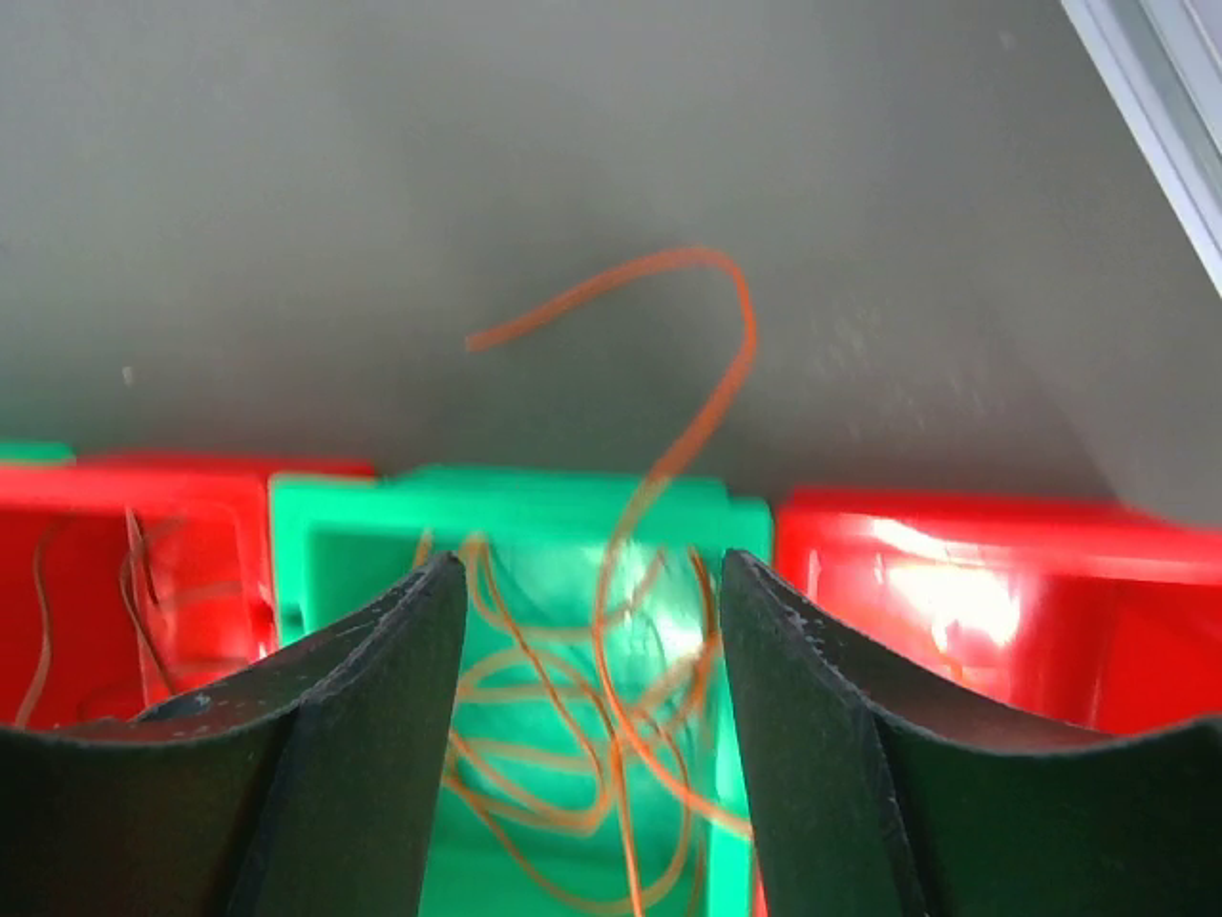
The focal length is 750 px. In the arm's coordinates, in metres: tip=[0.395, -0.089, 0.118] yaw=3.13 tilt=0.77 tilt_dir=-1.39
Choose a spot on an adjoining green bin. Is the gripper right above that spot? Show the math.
Adjoining green bin: at (346, 535)
Where the gripper would land: (611, 542)
Error right in the image ≈ -0.072 m
Error up in the image ≈ -0.005 m
Image right, in the arm's axes = (cos(yaw), sin(yaw)) = (cos(3.13), sin(3.13)) = (-1.000, 0.012)
Image up, in the arm's axes = (-sin(yaw), cos(yaw)) = (-0.012, -1.000)
Move = error right × image right + error up × image up = -0.072 × (-1.000, 0.012) + (-0.005) × (-0.012, -1.000) = (0.072, 0.004) m
Goal = tip + move = (0.395, -0.089) + (0.072, 0.004) = (0.467, -0.085) m
Distance to move = √(0.072² + 0.004²) = 0.072 m
Lined up (within 0.02 m)? 0.072 ≥ 0.02, so no
